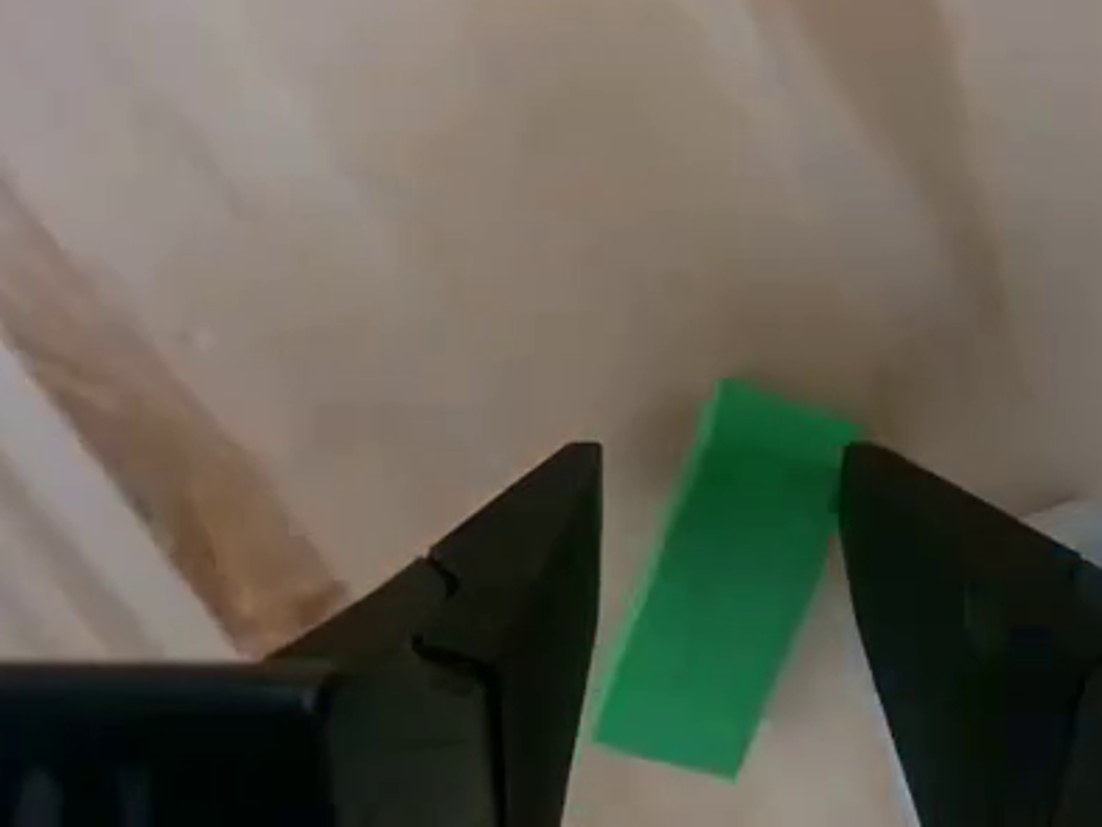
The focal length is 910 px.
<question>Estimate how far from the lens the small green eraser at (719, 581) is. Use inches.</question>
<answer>4.7in</answer>
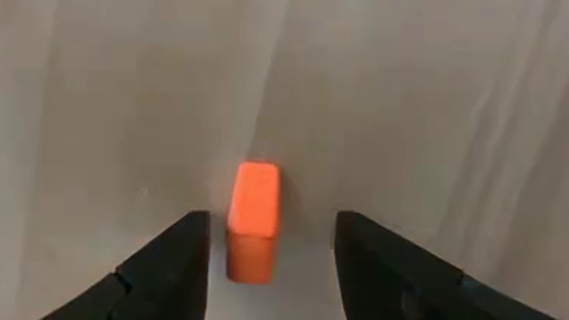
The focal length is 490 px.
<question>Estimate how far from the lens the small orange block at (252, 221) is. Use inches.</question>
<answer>3.9in</answer>
